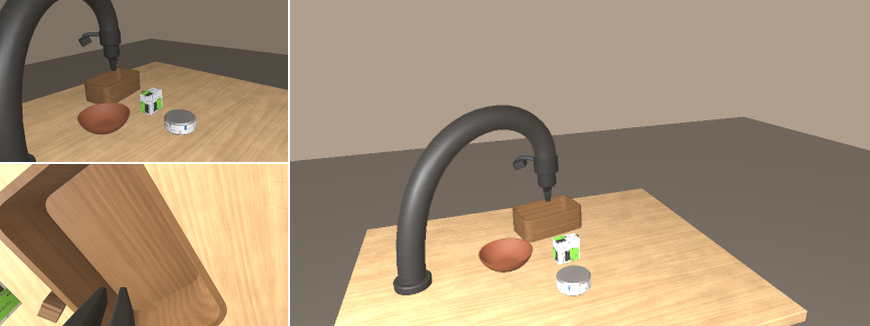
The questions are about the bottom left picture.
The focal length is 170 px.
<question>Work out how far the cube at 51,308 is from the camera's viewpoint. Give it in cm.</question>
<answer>21.6 centimetres.</answer>
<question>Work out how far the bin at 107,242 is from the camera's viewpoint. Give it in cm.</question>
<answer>20.8 centimetres.</answer>
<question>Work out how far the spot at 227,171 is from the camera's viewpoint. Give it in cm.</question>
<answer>18.2 centimetres.</answer>
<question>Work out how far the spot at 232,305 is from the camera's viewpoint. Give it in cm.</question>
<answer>24.7 centimetres.</answer>
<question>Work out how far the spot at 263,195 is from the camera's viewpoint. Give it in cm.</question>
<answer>19.1 centimetres.</answer>
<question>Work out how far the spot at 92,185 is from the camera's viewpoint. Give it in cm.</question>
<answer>18.4 centimetres.</answer>
